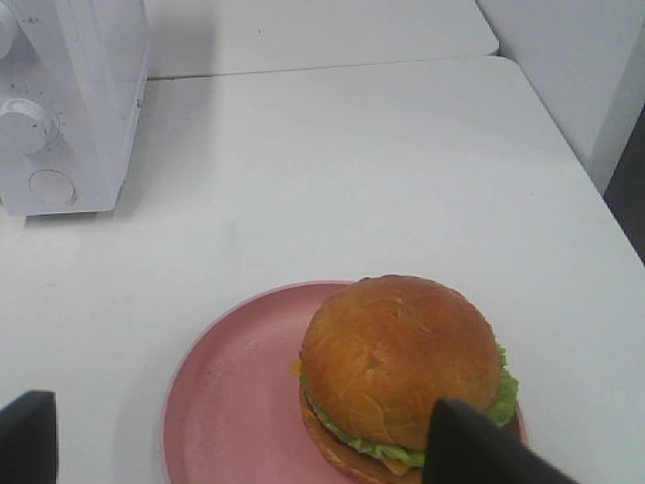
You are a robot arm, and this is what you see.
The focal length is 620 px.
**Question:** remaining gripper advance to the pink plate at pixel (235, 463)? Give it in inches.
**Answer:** 8.2

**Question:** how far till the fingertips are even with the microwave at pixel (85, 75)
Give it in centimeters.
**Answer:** 38.7

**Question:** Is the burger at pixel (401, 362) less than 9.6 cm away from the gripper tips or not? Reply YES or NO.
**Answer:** NO.

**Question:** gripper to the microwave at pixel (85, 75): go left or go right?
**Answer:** left

